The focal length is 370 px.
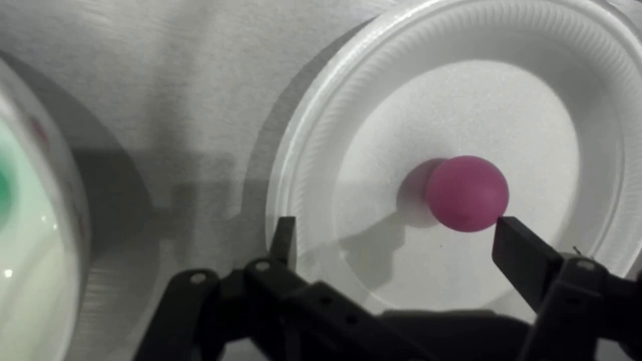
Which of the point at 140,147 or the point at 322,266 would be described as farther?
the point at 322,266

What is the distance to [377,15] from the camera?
176mm

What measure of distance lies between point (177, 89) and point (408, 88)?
0.111 metres

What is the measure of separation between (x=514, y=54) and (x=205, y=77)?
0.506 feet

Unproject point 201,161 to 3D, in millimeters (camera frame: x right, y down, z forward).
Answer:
(-58, -10, 176)

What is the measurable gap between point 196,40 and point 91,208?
9.1cm

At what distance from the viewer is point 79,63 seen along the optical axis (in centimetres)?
15.5

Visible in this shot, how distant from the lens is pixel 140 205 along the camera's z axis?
176 millimetres

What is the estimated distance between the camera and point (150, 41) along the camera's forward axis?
0.158 metres

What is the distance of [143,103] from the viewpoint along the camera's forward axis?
16.4 cm

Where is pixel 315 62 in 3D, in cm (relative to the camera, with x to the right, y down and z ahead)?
(-0.3, -5.7, 17.6)

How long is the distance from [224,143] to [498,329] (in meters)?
0.136

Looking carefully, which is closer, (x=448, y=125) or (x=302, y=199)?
(x=302, y=199)

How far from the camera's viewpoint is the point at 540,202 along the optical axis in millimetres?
225

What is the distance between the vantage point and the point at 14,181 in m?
0.146

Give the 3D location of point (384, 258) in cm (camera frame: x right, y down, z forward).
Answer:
(3.6, 4.4, 21.1)

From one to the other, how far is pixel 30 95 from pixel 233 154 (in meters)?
0.081

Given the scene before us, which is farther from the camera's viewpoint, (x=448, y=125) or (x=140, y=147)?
(x=448, y=125)

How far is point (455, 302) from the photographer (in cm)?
23.2

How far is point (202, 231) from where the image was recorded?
0.186 metres

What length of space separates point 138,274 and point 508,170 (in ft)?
0.684
